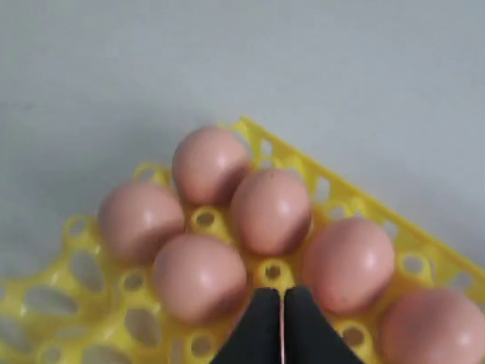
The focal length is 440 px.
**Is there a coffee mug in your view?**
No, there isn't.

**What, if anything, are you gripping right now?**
I don't appear to be gripping anything; my dark fingers look closed or nearly closed.

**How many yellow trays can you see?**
One.

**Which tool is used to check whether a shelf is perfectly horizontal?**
A spirit level.

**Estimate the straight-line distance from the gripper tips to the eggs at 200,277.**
2.8 inches

